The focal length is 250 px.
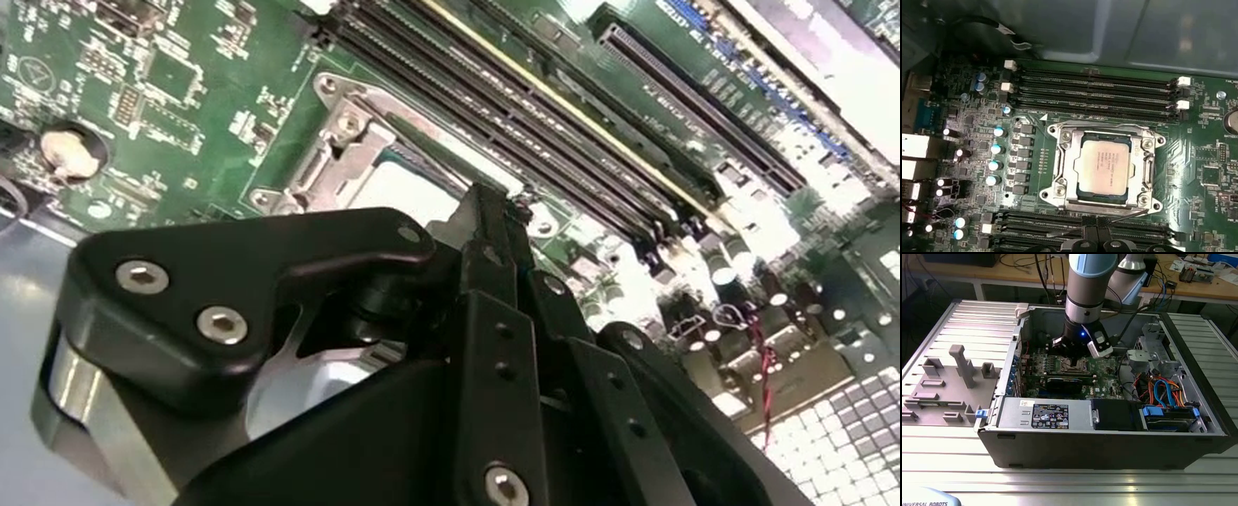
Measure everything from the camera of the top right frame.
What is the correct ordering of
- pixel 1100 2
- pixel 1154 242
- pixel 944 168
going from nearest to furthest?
pixel 1100 2 < pixel 1154 242 < pixel 944 168

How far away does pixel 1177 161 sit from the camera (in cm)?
20.7

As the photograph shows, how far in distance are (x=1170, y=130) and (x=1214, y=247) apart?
103 mm

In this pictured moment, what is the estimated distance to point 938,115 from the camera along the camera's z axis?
0.730 ft

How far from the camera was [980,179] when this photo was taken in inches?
8.39

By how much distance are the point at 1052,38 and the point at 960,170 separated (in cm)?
13.6

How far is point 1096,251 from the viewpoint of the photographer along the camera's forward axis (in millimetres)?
104

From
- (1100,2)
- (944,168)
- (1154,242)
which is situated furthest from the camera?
(944,168)

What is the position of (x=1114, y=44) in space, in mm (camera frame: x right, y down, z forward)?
(34, -63, 189)

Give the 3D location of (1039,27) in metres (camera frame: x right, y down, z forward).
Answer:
(-0.023, -0.073, 0.186)

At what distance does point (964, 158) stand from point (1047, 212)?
8.6 centimetres

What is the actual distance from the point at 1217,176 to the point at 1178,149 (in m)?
0.04

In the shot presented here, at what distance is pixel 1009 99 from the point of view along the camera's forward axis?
208 mm

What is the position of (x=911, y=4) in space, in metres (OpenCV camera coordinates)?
(-0.097, -0.074, 0.156)

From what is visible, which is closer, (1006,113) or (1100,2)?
(1100,2)

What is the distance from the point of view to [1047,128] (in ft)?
0.71

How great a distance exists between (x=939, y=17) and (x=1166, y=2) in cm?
15.0

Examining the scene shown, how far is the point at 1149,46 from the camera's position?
0.608 ft

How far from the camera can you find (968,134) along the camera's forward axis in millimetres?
220

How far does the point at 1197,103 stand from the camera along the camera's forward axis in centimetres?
21.5

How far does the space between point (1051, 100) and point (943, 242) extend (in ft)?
0.49

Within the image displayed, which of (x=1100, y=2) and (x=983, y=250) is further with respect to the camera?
(x=983, y=250)

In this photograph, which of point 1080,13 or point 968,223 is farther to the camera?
point 968,223
